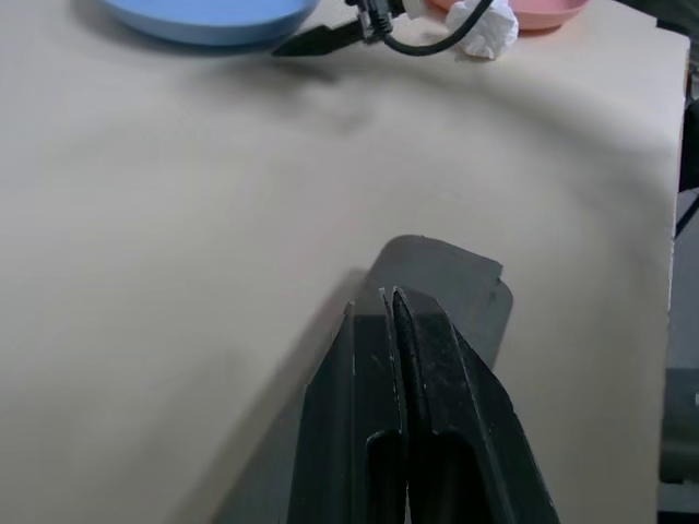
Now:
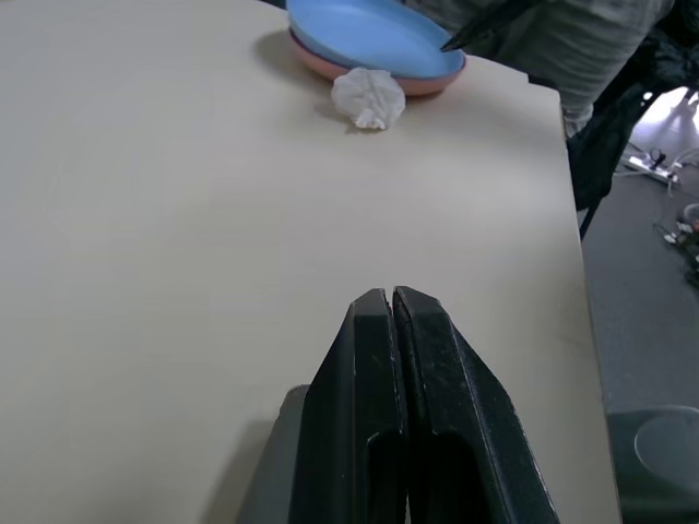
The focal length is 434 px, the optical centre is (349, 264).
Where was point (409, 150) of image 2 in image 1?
[514, 80]
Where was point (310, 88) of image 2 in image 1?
[424, 15]
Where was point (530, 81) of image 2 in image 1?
[658, 25]
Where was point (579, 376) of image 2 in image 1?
[648, 291]
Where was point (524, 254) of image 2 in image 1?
[615, 185]
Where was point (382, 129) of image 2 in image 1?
[491, 59]
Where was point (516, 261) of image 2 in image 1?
[605, 190]
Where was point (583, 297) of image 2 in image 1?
[669, 230]
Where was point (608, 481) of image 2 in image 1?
[657, 374]
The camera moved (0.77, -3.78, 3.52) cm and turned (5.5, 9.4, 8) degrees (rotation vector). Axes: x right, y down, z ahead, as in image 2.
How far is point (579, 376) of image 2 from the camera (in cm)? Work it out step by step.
In image 1: (648, 291)
Lens distortion: small
Without the rotation = (648, 291) rotated by (-5.5, -9.4, -8) degrees = (558, 295)
Shift in y = 295 - 376 = -81 px
Pixels from centre = 295 - 264 = 31 px
Depth = (focal length * move down - pixels from centre * move ahead) / shift = (434 * (-3.78) - 31 * 3.52) / (-81) = (-1640.52 - 109.12) / (-81) = -1749.64 / (-81) = 21.6 cm
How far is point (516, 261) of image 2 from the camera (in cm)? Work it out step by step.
In image 1: (605, 190)
Lens distortion: small
Without the rotation = (605, 190) rotated by (-5.5, -9.4, -8) degrees = (506, 209)
Shift in y = 209 - 261 = -52 px
Pixels from centre = 209 - 264 = -55 px
Depth = (focal length * move down - pixels from centre * move ahead) / shift = (434 * (-3.78) - (-55) * 3.52) / (-52) = (-1640.52 - (-193.6)) / (-52) = -1446.92 / (-52) = 27.8 cm
